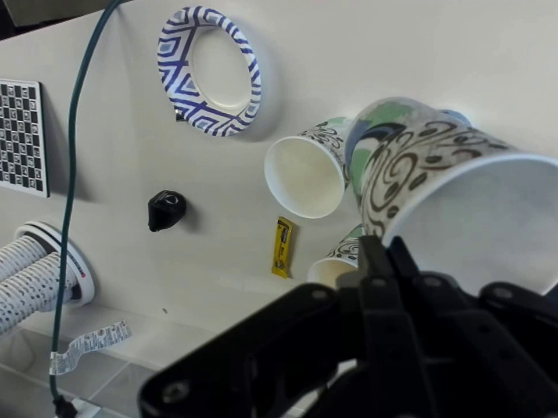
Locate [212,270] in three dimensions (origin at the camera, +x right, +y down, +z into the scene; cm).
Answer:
(-12.1, 11.2, 78.8)

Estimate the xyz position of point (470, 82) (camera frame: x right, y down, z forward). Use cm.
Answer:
(18.5, -12.2, 40.2)

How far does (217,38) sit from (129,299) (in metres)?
0.700

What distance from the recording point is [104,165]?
2.612 ft

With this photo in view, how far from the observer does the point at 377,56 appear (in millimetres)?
438

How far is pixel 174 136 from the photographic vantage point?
2.173 feet

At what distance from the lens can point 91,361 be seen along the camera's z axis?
902 mm

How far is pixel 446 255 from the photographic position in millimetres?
204

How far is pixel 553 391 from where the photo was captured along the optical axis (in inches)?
2.87

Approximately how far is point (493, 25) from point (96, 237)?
0.853 metres

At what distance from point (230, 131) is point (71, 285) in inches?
26.86

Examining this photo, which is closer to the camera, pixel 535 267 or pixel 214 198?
pixel 535 267

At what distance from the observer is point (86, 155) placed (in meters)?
0.812

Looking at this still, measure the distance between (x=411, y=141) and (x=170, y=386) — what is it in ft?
0.448

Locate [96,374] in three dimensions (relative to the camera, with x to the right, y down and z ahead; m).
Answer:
(-0.361, 0.328, 0.870)

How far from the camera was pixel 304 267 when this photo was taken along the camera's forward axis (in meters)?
0.656

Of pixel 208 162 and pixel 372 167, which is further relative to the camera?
pixel 208 162

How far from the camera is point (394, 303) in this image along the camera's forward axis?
0.373 ft

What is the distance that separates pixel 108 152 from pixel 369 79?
20.02 inches

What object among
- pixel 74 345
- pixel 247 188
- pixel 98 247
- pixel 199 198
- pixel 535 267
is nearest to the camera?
pixel 535 267

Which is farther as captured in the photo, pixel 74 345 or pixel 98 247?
pixel 98 247

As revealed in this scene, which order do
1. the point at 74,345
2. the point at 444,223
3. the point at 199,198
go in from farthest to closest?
the point at 74,345
the point at 199,198
the point at 444,223
